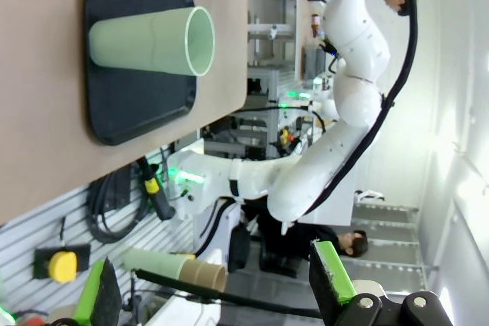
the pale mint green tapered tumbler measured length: 17.1cm.
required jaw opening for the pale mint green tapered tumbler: 7.2cm.
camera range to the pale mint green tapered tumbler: 41.5cm.
